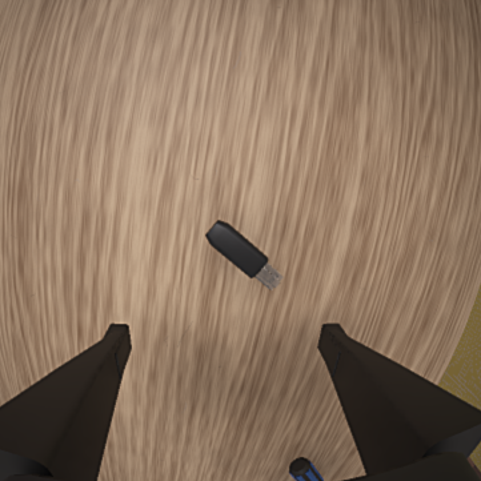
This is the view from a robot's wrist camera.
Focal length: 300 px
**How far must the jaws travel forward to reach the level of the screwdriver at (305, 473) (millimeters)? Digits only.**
24

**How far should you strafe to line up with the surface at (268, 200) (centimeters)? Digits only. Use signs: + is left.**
-2.8

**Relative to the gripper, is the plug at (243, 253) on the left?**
no

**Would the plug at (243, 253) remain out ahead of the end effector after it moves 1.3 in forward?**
yes

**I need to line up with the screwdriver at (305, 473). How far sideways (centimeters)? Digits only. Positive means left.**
-7.9

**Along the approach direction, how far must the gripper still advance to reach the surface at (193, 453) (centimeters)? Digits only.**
4.8

